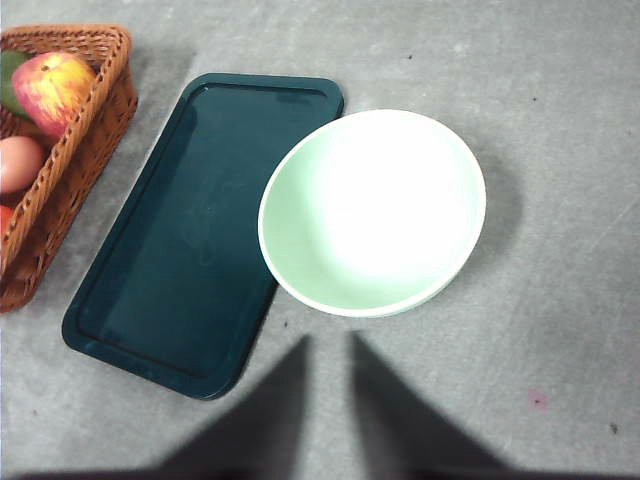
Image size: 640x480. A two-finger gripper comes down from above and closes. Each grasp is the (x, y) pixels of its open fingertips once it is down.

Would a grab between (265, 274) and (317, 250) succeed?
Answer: Yes

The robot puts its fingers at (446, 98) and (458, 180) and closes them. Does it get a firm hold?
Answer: No

